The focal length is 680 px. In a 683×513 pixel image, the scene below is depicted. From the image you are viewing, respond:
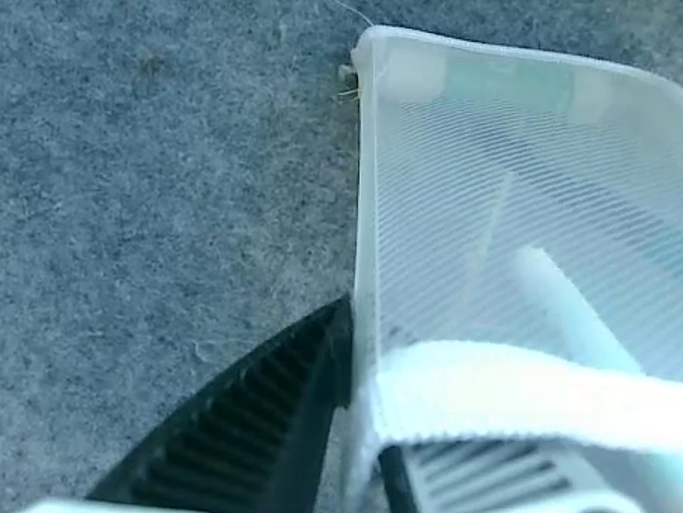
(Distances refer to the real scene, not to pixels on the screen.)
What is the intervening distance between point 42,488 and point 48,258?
0.089 m

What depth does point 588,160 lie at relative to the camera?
9.58 inches

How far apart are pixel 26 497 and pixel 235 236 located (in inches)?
5.09

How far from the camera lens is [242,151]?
0.266 metres

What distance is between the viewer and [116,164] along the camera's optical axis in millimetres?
268

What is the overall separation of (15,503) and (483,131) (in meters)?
0.231

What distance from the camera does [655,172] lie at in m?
0.236

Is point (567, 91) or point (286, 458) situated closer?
point (286, 458)

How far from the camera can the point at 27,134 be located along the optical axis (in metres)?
0.267

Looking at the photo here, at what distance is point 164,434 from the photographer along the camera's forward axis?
9.5cm

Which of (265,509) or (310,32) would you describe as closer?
(265,509)

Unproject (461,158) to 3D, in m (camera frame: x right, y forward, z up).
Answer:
(0.042, 0.236, 0.034)

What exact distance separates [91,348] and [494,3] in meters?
0.207

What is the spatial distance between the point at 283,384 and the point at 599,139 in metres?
0.190

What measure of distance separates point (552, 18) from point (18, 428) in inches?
10.34

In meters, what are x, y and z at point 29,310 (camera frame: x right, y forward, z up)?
(-0.120, 0.272, -0.021)

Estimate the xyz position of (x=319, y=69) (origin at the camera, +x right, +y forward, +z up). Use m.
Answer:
(-0.009, 0.263, 0.073)

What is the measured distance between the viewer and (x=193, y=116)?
26.6cm

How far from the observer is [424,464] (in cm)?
8.7

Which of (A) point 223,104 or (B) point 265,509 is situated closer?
(B) point 265,509

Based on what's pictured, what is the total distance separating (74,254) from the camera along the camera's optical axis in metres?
0.270
